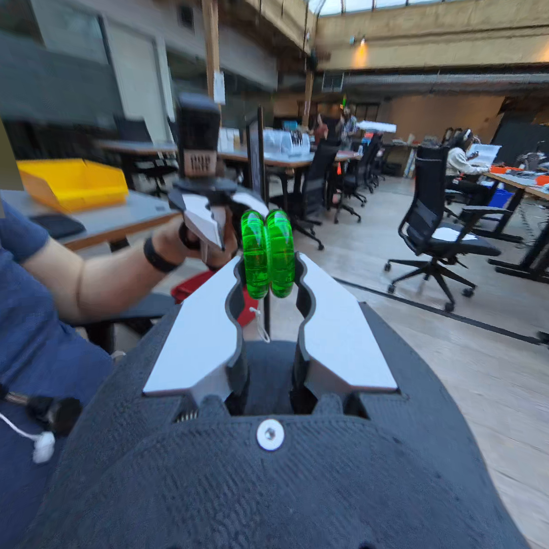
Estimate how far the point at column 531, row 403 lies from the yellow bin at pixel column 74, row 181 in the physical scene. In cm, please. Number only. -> 218.4
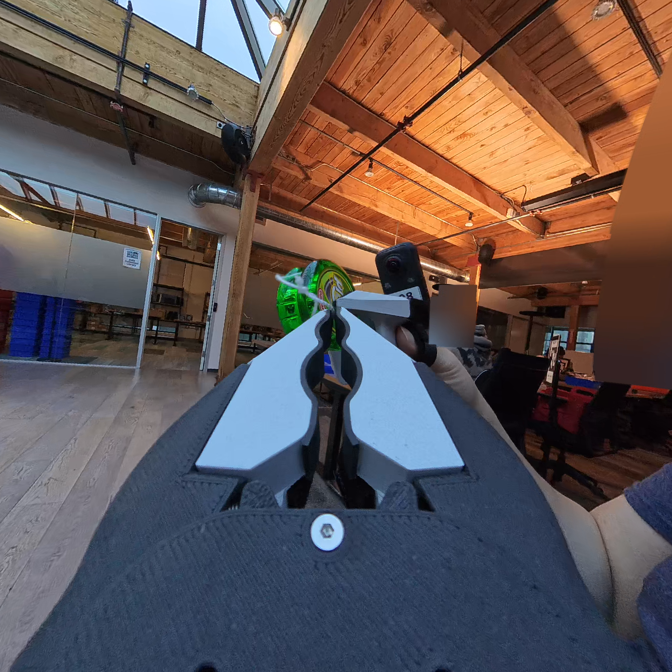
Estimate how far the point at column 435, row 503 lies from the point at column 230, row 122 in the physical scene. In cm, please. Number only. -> 458.2
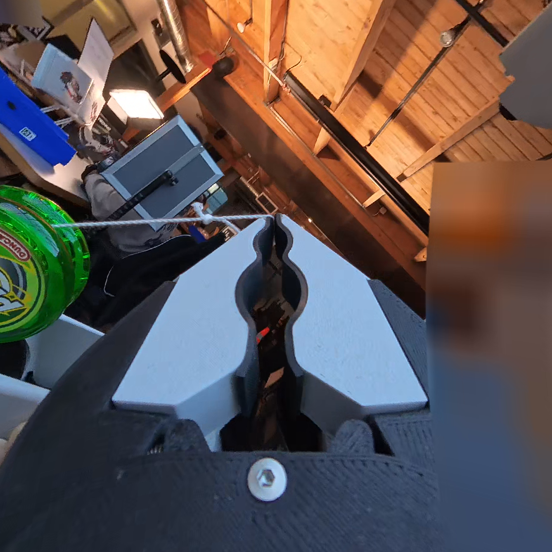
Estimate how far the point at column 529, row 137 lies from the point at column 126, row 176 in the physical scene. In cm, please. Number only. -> 319.2
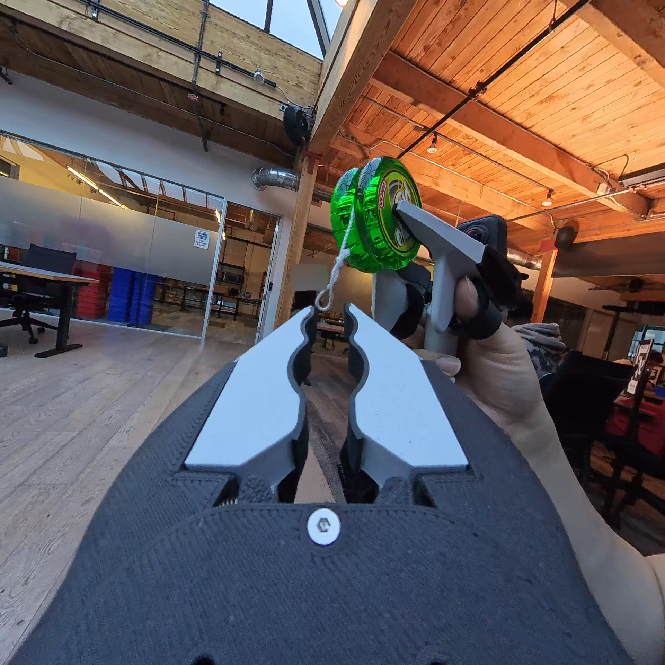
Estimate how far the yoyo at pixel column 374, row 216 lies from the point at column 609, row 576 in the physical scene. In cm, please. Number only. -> 28.5
